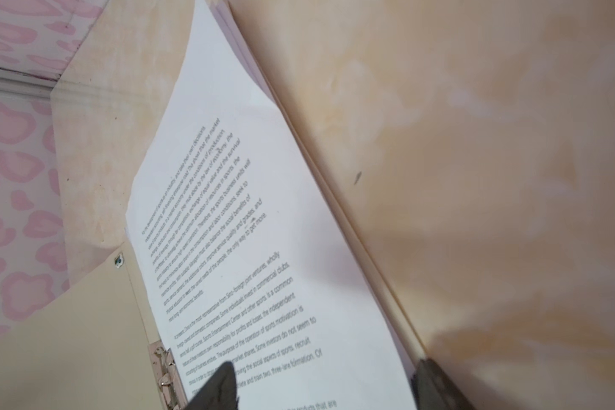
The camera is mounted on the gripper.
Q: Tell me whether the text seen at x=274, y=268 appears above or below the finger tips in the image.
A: above
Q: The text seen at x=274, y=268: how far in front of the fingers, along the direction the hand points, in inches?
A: 1.9 inches
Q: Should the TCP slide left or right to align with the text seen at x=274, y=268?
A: left
